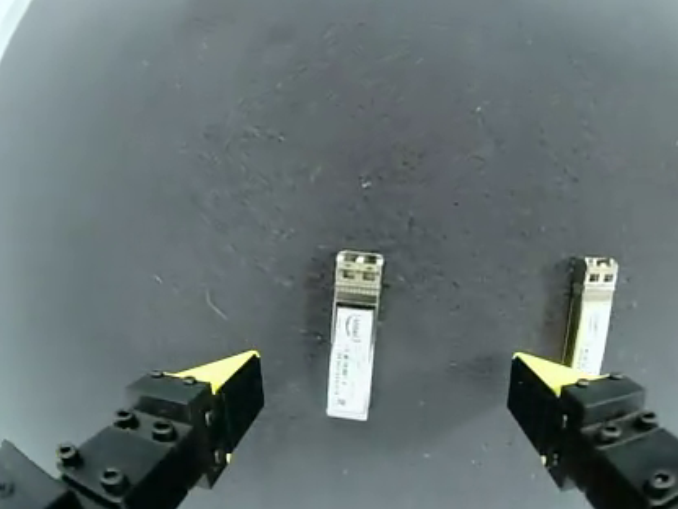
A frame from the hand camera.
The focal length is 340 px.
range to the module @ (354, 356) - 104 mm.
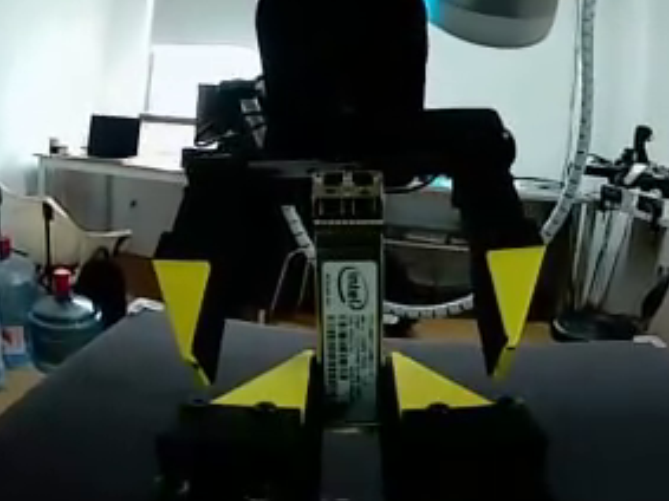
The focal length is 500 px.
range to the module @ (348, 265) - 107 mm.
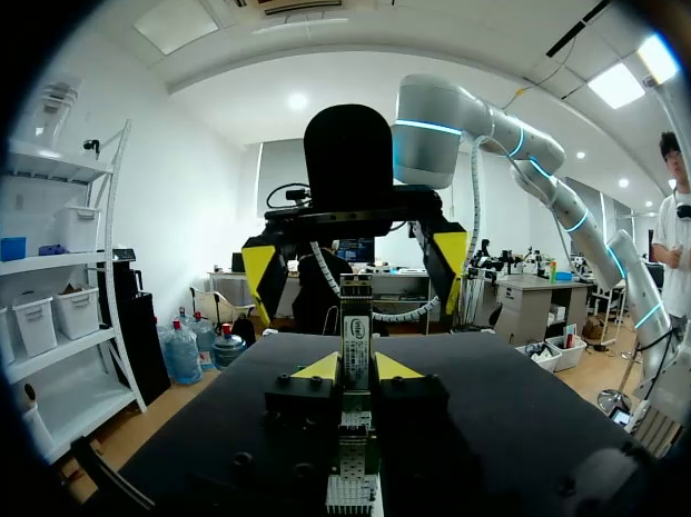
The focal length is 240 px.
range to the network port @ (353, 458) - 97 mm.
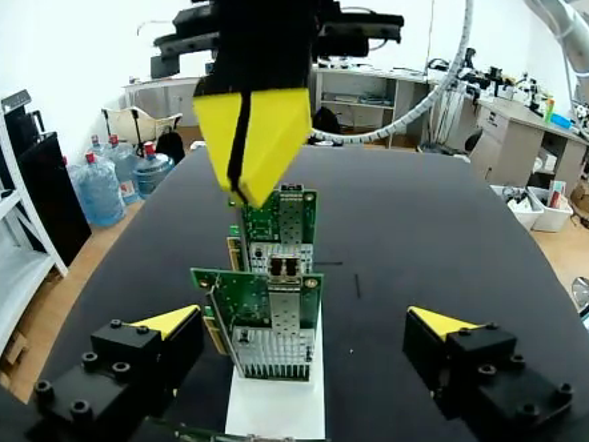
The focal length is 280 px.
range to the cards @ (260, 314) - 148 mm.
